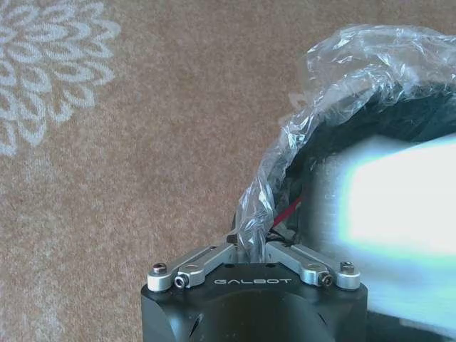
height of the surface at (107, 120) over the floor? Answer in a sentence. Its height is 0 millimetres.
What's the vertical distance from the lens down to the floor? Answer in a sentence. It's 434 millimetres up.
